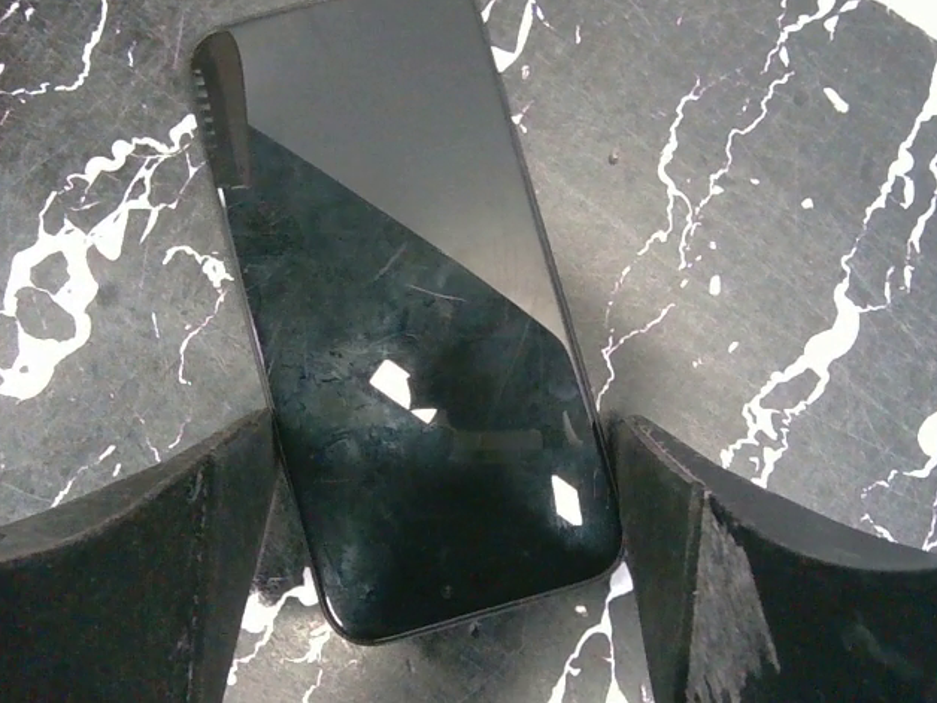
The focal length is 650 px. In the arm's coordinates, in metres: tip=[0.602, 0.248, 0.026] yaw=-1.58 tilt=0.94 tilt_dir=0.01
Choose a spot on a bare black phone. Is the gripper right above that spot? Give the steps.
Bare black phone: pixel (440, 433)
Spot straight below the gripper: (446, 427)
Gap right in the picture ~ -0.002 m
Gap up in the picture ~ -0.001 m
Picture right, in the arm's axes = (cos(yaw), sin(yaw)) = (cos(-1.58), sin(-1.58)) = (-0.009, -1.000)
Picture up, in the arm's axes = (-sin(yaw), cos(yaw)) = (1.000, -0.009)
Move = gap right * picture right + gap up * picture up = -0.002 * (-0.009, -1.000) + (-0.001) * (1.000, -0.009) = (-0.001, 0.002) m
Target = tip + move = (0.602, 0.248) + (-0.001, 0.002) = (0.601, 0.250) m
Length of the move = sqrt((-0.001)**2 + 0.002**2) = 0.002 m
Lined up (within 0.02 m)? 0.002 < 0.02, so yes
